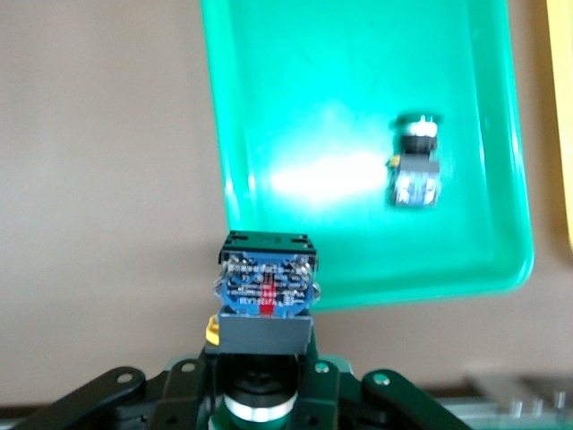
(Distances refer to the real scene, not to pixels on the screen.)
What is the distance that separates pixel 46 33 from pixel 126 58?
0.086m

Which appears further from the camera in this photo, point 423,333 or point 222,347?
point 423,333

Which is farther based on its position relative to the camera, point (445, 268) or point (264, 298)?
point (445, 268)

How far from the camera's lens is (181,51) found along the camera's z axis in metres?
0.326

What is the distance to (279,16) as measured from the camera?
1.042 ft

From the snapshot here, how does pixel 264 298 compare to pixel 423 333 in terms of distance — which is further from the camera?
pixel 423 333

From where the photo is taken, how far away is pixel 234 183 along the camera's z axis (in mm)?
304

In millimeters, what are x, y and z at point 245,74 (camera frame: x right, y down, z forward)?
(-40, -132, 321)

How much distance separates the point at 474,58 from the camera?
0.304m

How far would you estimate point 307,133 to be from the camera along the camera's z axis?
1.046 ft

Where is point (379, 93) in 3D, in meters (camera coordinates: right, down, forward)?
(0.082, -0.111, 0.313)

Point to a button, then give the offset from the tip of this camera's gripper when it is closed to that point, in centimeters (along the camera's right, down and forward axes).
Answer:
[266,290], offset (0.3, -3.4, -4.5)

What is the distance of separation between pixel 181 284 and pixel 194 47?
0.741 ft

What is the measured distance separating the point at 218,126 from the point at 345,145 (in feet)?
0.375

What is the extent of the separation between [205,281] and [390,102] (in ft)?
0.784

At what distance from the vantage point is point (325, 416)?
88 millimetres

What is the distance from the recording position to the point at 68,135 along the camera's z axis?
33.7 cm

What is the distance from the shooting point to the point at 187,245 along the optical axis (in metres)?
0.330
